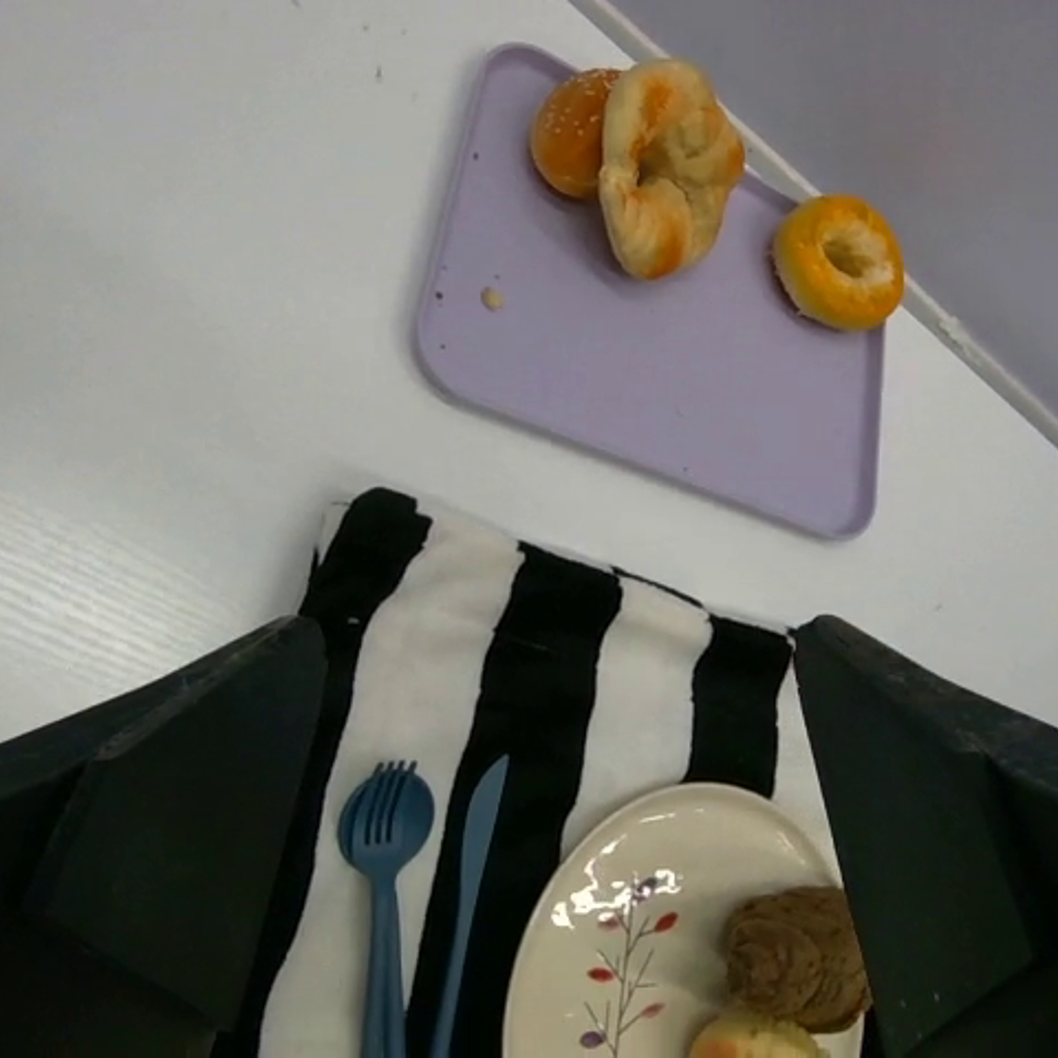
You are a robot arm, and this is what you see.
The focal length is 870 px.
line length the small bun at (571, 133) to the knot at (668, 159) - 5 cm
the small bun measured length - 6 cm
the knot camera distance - 45 cm
